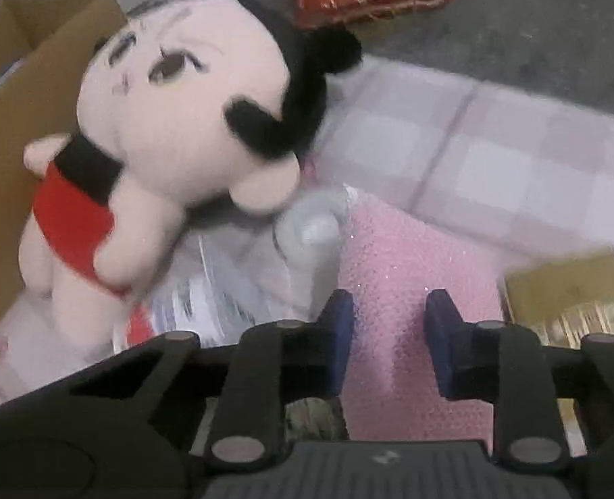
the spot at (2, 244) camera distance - 30.1 centimeters
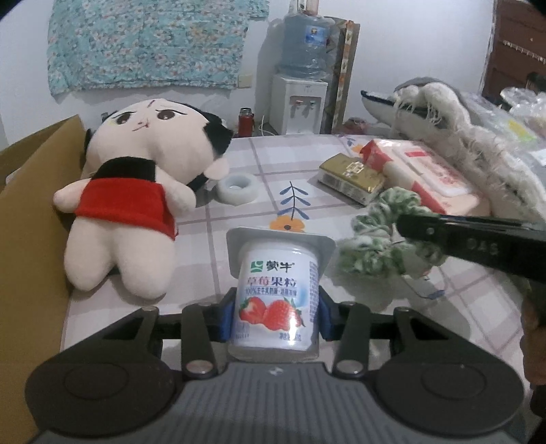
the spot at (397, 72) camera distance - 147.4 centimeters
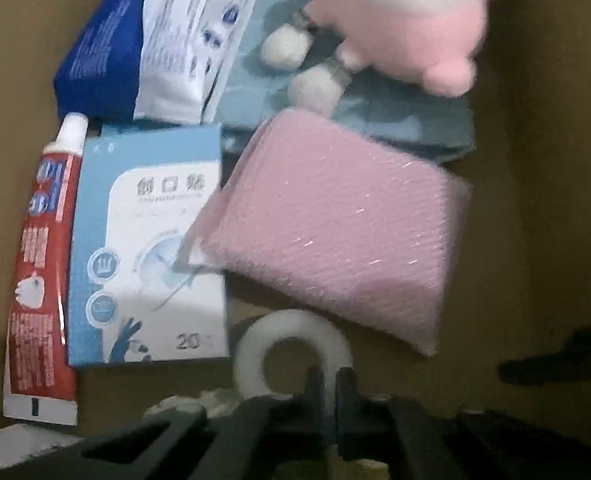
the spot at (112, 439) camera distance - 7.1 centimeters
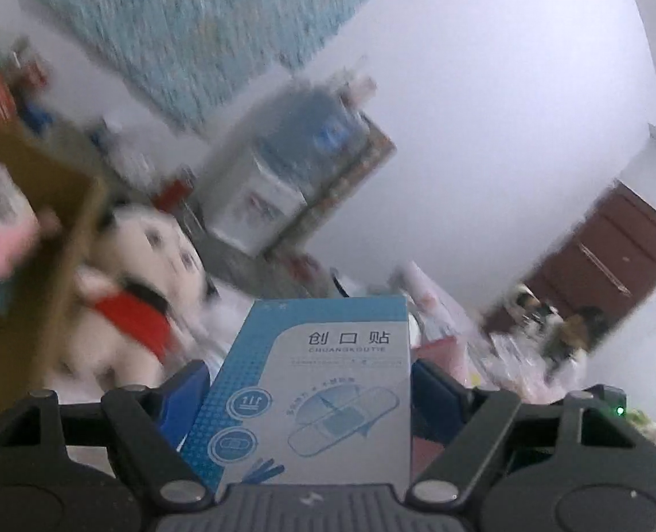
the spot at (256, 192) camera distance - 177.7 centimeters
